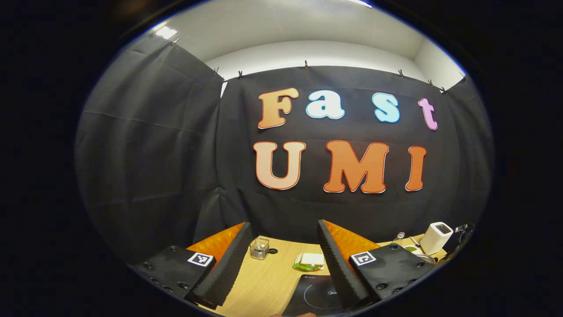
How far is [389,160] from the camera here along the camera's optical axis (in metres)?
0.545

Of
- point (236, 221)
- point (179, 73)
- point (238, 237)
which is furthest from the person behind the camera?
point (236, 221)

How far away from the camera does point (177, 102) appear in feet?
1.763

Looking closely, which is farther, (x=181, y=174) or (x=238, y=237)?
(x=181, y=174)

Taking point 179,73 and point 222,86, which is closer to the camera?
point 179,73

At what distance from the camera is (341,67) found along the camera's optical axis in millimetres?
652

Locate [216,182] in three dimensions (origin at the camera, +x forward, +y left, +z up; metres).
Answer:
(0.831, 0.415, -0.170)

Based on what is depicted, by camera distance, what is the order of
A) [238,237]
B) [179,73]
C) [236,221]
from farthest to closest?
[236,221], [179,73], [238,237]

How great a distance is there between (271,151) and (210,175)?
0.421 metres

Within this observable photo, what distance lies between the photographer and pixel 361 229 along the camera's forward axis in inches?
22.08

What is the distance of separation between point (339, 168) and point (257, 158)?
0.433 metres

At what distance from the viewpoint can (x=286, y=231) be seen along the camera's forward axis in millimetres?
700

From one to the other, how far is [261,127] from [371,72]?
83.6 centimetres

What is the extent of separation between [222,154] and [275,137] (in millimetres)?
374

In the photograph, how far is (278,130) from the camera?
2.450 feet

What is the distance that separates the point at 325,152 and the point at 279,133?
0.267m

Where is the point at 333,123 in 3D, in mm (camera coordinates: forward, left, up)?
(651, -266, 209)

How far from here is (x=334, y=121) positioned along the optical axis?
0.650 metres

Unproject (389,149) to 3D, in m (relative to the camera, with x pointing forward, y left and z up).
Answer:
(0.546, -0.537, 0.058)

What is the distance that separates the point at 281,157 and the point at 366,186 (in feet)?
1.516

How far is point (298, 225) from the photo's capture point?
68.0cm

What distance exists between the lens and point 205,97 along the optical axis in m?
0.751
